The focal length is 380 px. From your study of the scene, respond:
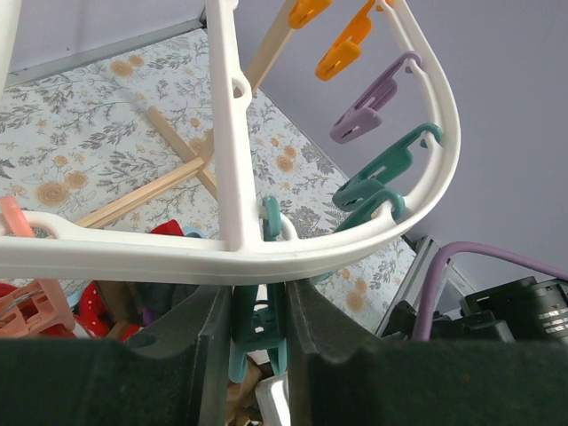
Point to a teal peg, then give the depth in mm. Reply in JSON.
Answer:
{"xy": [256, 333], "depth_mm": 122}

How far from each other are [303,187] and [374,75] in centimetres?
26.2

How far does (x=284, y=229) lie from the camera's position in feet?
0.393

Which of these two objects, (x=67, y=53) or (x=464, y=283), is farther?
(x=464, y=283)

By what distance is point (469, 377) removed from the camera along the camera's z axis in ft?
0.108

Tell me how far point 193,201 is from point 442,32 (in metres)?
0.517

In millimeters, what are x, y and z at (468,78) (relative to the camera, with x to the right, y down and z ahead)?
(323, -237, 685)

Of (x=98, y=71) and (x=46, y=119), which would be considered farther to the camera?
(x=98, y=71)

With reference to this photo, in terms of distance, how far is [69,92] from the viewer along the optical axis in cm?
61.1

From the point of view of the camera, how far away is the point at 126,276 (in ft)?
0.327

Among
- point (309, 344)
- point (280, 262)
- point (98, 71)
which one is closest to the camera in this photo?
point (309, 344)

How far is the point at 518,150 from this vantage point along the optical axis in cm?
70.4

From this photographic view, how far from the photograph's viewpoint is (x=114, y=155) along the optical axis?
59.9 cm

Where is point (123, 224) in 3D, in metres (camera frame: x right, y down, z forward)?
(-0.240, 0.018, 0.557)

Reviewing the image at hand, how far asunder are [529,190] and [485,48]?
27.6 centimetres

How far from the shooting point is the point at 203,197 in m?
0.650

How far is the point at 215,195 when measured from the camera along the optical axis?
2.143ft

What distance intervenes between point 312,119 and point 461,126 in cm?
31.3
